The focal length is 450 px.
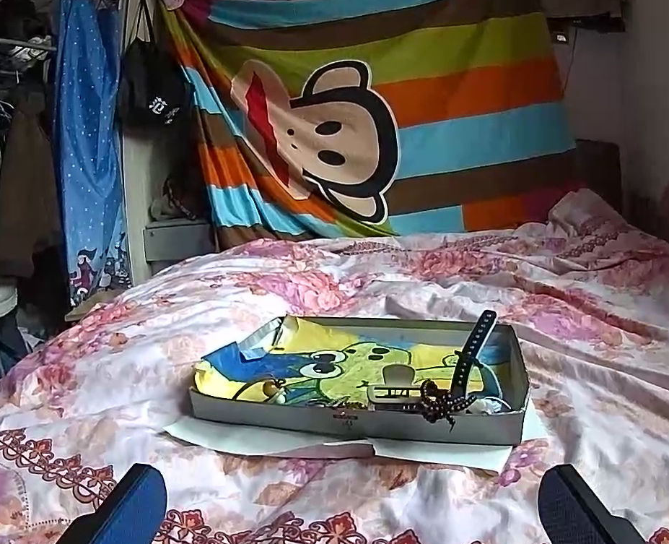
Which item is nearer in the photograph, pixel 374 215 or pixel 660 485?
pixel 660 485

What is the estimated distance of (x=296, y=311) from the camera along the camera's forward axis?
2.815ft

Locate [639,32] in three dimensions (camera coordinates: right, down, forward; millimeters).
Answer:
(1222, -1060, 1321)

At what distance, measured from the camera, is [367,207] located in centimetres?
173.0

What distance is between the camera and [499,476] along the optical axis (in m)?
0.314

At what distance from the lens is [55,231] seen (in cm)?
115.4

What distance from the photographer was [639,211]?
1518 mm

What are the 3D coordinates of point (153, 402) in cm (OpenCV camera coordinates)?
(-21.6, 14.8, 47.8)

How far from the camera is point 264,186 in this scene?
1.588 m

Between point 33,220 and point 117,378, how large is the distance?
864 millimetres

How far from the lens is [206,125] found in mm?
1492

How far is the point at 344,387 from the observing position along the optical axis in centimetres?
50.1

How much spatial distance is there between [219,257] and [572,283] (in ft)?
2.925

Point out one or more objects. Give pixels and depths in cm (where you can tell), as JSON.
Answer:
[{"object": "upright black watch strap", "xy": [472, 353], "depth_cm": 39.0}, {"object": "dark bead bracelet", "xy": [443, 407]}, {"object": "shallow grey metal tray", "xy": [273, 416], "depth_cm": 42.3}]

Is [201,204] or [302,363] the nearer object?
[302,363]

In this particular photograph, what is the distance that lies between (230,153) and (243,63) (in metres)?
0.450

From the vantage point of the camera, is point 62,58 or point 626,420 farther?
point 62,58

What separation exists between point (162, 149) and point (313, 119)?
2.058 feet
